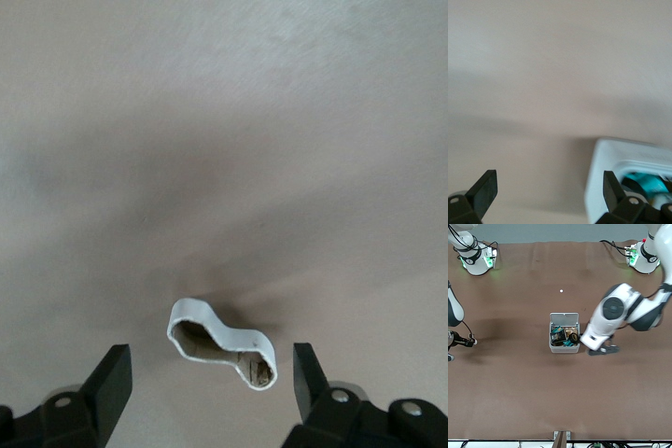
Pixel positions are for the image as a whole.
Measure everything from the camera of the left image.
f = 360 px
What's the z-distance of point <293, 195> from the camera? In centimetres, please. 18.0
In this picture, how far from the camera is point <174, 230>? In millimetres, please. 186
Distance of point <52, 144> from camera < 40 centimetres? Yep.
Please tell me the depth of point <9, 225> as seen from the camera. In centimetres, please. 18.4
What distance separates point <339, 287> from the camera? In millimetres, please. 198
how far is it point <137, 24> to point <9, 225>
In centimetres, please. 11.5
